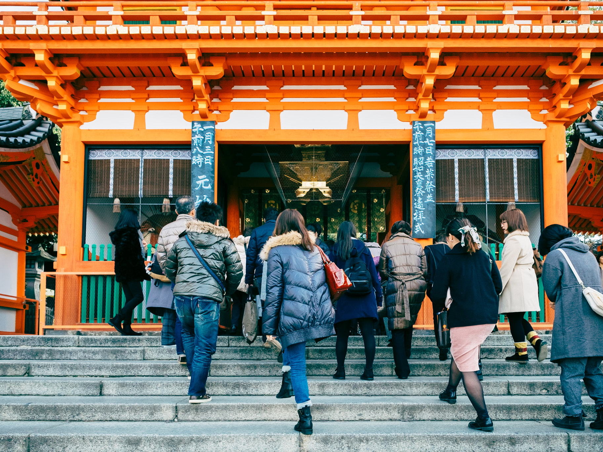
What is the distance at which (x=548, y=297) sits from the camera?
450cm

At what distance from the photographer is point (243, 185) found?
39.3 feet

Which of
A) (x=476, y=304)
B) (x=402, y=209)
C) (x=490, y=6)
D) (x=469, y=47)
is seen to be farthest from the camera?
(x=402, y=209)

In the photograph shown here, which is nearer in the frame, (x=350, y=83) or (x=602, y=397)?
(x=602, y=397)

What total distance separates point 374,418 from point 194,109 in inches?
226

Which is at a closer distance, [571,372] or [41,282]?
[571,372]

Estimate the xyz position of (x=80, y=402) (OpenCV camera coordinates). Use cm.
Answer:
(-203, 162, 488)

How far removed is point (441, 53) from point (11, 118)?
8307 mm

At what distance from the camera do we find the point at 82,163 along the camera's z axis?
8.52 meters

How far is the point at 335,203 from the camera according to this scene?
12.0 meters

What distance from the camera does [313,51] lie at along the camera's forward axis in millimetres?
7695

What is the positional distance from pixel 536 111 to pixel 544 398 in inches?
202

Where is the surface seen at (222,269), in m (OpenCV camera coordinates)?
(-0.71, 0.39, 4.77)

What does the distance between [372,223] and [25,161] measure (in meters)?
7.35

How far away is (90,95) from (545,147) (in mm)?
7378

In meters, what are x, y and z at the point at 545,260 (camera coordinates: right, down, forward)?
(2.12, 0.30, 4.61)

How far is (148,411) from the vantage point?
4.69m

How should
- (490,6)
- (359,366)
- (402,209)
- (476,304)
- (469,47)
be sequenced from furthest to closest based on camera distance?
(402,209)
(490,6)
(469,47)
(359,366)
(476,304)

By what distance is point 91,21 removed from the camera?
8906 millimetres

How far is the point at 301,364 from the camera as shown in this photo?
409 centimetres

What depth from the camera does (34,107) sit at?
8297 mm

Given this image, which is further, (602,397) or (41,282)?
(41,282)

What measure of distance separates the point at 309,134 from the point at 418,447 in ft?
17.9
